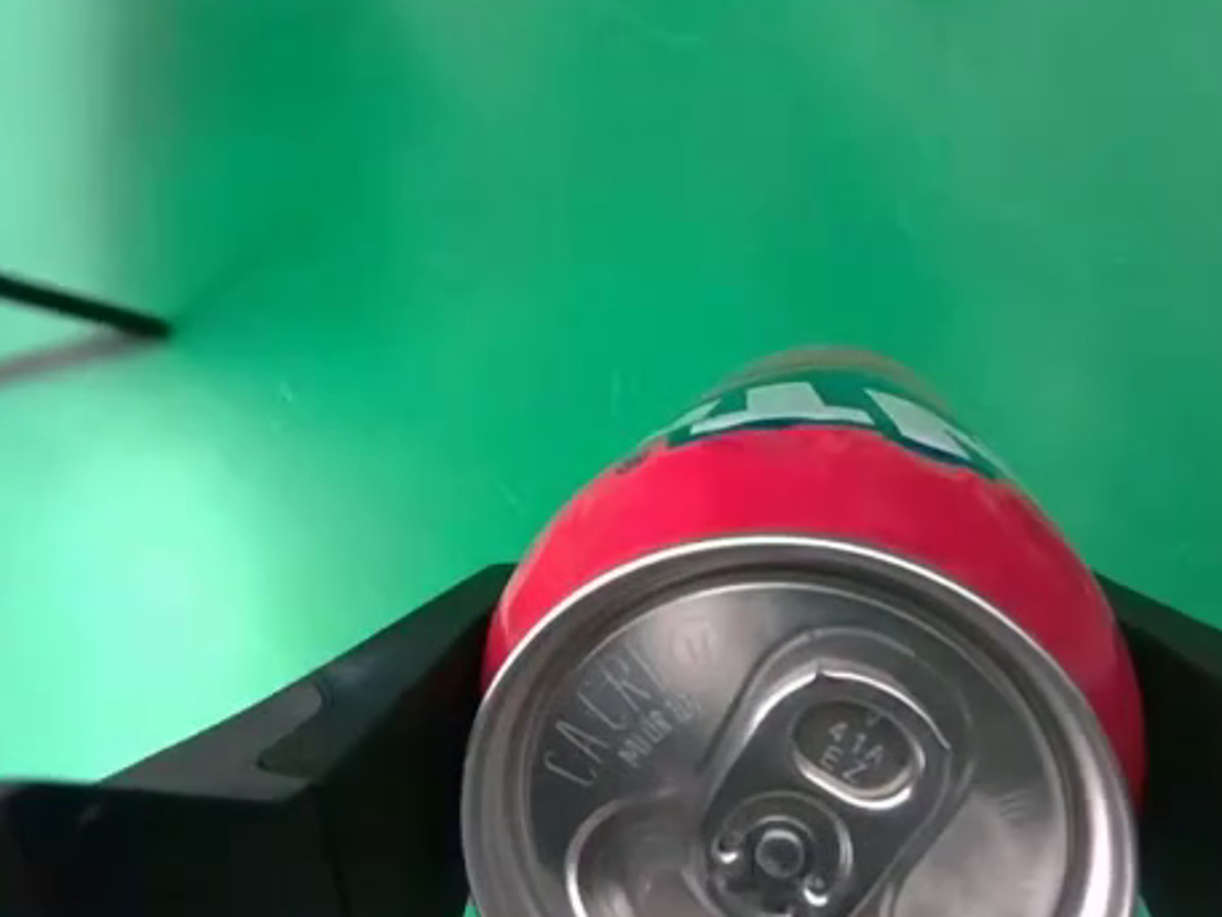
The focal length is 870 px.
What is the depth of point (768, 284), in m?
0.309
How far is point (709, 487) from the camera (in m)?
0.074
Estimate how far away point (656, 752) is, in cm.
7.1
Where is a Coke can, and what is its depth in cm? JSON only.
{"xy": [803, 739], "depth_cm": 6.9}
